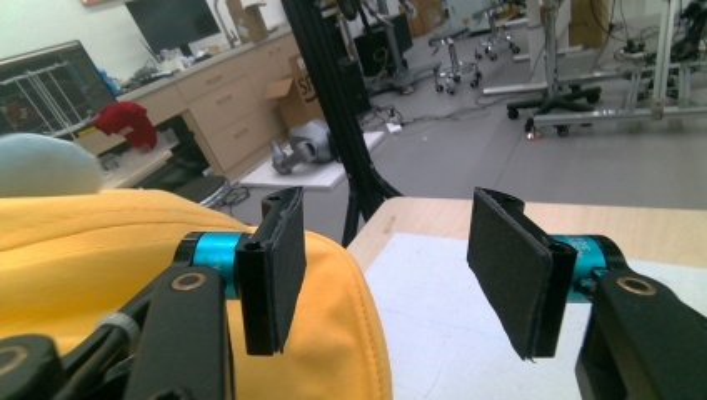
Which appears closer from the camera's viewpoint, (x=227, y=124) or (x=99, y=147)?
(x=99, y=147)

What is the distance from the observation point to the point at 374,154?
7.920ft

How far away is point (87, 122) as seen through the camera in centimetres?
135.5

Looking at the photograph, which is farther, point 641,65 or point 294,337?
point 641,65

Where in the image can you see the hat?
[100, 250]

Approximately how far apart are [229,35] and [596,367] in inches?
137.77

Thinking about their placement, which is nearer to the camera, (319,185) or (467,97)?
(319,185)

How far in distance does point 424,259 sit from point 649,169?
151.5cm

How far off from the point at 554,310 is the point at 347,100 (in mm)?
1226

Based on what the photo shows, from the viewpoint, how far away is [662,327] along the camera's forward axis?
5.5cm

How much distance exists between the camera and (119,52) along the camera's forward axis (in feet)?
8.580

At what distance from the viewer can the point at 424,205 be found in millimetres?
571

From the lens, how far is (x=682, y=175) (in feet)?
4.460

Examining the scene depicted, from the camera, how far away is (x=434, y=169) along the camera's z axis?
199.3 centimetres

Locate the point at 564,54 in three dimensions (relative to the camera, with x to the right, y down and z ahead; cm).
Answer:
(163.7, -113.0, 279.1)

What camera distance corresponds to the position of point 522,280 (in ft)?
0.259

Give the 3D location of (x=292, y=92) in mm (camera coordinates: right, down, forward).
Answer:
(-463, -811, 2741)

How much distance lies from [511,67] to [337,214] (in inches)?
82.69
